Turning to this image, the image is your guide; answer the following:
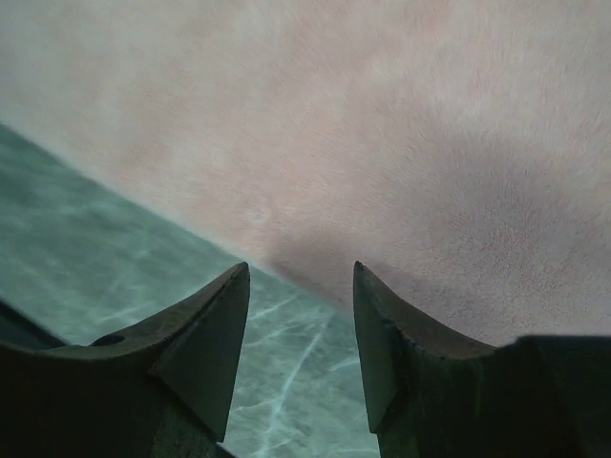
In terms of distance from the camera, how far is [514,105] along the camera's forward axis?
0.14 meters

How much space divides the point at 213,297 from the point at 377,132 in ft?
0.30

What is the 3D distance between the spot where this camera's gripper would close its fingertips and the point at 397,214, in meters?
0.05

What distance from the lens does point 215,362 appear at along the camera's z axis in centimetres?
10.0

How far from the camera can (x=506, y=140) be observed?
14.2 cm

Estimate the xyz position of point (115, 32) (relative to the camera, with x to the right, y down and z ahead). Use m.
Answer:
(-0.092, -0.090, 0.173)

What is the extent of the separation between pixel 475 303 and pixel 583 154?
0.242 feet

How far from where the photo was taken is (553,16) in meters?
0.13

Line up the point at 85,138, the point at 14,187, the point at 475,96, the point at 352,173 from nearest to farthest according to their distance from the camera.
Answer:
the point at 475,96
the point at 352,173
the point at 85,138
the point at 14,187

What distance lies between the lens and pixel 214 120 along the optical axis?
0.17 meters

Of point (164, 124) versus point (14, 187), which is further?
point (14, 187)

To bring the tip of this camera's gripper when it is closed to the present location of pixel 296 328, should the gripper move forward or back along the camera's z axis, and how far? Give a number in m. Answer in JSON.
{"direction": "forward", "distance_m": 0.062}

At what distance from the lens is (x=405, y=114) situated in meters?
0.15

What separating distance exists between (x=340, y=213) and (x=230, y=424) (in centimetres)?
17.0

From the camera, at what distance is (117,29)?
17.2 cm

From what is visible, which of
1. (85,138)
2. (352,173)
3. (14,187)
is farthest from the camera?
(14,187)

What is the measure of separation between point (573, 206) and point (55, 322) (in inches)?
11.92

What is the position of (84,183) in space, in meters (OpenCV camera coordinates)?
(-0.130, -0.025, 0.211)

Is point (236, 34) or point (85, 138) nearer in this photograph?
point (236, 34)

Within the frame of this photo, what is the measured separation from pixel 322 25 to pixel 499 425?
0.14 metres

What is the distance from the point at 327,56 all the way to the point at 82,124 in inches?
5.22

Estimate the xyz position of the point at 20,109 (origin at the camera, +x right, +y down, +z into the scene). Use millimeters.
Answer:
(-155, -63, 197)

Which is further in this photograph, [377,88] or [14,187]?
[14,187]

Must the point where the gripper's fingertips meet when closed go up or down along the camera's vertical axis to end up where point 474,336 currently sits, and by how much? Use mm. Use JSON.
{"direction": "down", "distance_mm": 32}

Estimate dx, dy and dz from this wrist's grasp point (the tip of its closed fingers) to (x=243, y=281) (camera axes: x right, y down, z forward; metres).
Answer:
(-0.020, 0.001, -0.013)

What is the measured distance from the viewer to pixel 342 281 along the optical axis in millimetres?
187

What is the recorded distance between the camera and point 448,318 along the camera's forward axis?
17.2 centimetres
